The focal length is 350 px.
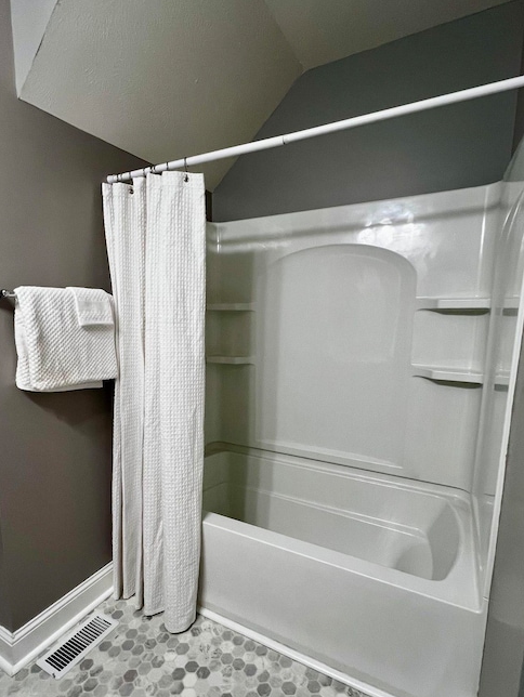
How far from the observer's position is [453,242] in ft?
5.38

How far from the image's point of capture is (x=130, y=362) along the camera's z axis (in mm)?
1375

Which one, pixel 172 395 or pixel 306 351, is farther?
pixel 306 351

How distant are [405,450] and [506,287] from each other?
0.89 m

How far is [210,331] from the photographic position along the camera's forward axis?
220 cm

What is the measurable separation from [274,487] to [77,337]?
53.9 inches

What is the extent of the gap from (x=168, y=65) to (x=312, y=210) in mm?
888

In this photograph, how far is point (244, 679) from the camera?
3.77 feet

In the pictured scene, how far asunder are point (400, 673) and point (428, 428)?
970mm

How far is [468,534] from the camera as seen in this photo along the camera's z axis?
135 centimetres

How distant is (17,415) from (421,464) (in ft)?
5.73

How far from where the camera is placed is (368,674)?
1144mm

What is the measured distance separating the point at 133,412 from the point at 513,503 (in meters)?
1.25

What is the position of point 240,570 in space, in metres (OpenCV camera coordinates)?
(-0.09, 0.88, 1.32)

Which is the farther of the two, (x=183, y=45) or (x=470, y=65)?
(x=470, y=65)

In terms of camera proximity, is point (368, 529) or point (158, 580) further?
point (368, 529)

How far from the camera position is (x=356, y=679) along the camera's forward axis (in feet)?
3.83

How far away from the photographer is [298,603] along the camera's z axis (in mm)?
1220

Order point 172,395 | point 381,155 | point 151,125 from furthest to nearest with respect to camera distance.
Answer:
point 381,155 > point 151,125 > point 172,395

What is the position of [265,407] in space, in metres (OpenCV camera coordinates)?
(0.01, 0.37, 2.10)

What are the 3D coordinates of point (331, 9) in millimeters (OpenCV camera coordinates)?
(283, -1414, 1610)

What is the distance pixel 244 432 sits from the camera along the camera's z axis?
2.15 meters

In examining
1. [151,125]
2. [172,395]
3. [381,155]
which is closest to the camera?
[172,395]
